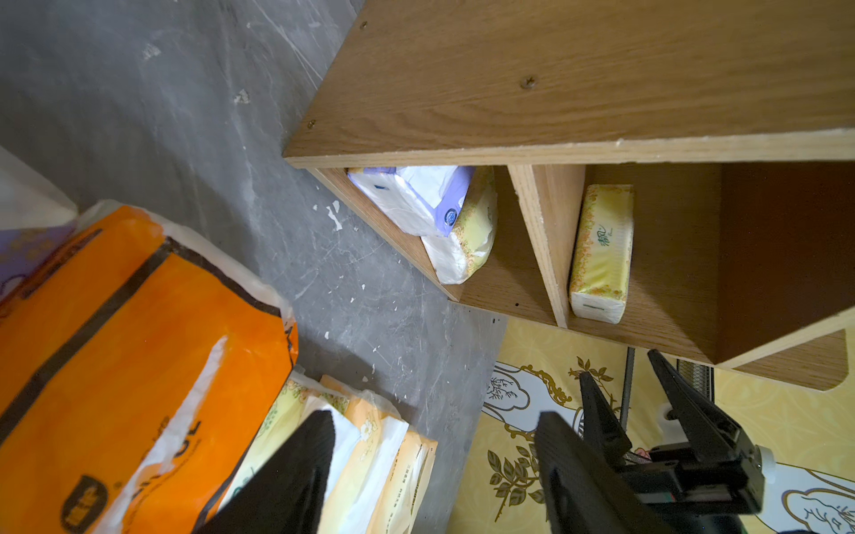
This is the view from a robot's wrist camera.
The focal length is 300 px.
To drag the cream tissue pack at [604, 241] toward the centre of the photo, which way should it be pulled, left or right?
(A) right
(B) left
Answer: B
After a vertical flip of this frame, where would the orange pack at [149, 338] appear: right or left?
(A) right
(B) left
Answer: B
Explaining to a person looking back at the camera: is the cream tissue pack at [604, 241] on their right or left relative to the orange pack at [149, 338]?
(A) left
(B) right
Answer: A
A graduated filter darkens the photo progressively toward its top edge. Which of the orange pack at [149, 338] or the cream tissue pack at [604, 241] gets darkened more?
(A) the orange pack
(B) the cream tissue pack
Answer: B
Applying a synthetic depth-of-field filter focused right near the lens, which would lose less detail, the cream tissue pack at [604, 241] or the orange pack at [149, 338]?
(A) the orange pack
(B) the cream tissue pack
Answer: A
